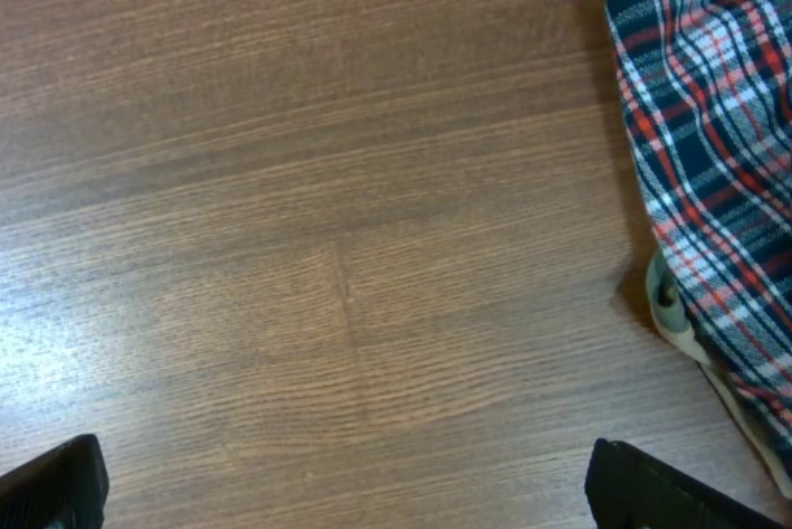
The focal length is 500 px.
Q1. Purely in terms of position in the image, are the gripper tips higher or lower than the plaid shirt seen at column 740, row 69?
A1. lower

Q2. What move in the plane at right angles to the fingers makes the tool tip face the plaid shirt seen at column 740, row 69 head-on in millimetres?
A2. right: 187 millimetres and up: 63 millimetres

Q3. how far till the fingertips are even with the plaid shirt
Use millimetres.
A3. about 196 millimetres

